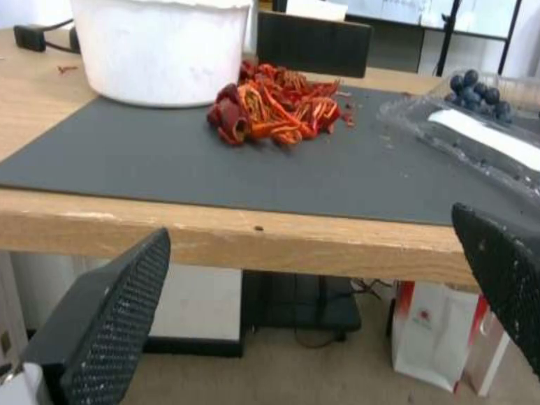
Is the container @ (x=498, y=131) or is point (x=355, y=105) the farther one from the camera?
point (x=355, y=105)

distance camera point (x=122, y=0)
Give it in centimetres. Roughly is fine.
about 33 centimetres

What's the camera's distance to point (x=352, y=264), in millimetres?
about 226 millimetres

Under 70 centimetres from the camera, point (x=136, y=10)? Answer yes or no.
yes

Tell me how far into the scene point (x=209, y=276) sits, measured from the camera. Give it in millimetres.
about 1051 millimetres

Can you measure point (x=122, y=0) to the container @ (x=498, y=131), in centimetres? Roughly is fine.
about 41 centimetres

